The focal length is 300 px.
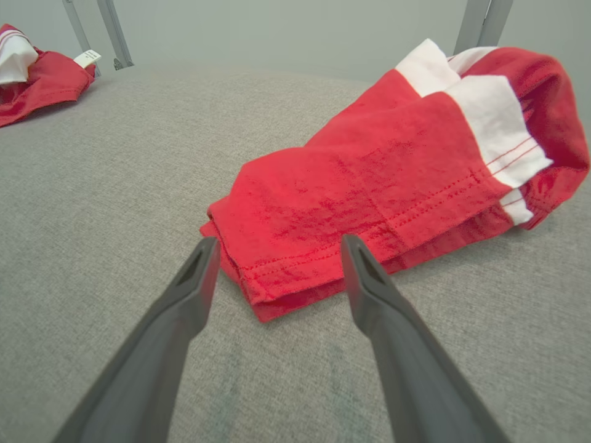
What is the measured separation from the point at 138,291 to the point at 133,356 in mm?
124

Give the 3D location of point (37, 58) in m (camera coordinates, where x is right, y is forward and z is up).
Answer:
(-0.330, 0.351, 0.210)

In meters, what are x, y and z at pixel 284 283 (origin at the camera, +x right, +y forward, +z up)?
(-0.005, 0.142, -0.029)

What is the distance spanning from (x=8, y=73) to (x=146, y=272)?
36.4 centimetres

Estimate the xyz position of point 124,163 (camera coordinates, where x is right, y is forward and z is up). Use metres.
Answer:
(-0.151, 0.256, 0.051)

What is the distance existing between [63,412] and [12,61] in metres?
0.41

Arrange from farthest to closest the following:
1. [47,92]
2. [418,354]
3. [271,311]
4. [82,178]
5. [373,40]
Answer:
[373,40] → [47,92] → [82,178] → [271,311] → [418,354]

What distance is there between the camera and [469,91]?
0.16m

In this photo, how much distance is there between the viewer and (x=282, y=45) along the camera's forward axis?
73.6 cm

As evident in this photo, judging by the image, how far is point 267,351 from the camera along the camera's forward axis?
0.15 m

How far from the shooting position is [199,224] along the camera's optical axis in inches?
7.92

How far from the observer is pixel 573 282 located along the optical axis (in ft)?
0.54

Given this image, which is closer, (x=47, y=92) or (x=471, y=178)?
(x=471, y=178)

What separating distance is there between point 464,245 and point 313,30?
688 mm

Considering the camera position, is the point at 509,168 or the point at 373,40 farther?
the point at 373,40

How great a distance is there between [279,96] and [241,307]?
0.27 metres

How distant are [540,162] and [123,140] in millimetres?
319

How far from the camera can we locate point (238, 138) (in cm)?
27.7

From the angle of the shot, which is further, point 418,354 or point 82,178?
point 82,178

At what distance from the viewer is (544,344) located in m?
0.14

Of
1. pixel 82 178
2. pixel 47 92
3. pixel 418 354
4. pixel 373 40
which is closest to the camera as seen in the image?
pixel 418 354

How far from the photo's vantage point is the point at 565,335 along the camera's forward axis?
146 millimetres

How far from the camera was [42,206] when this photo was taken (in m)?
0.23
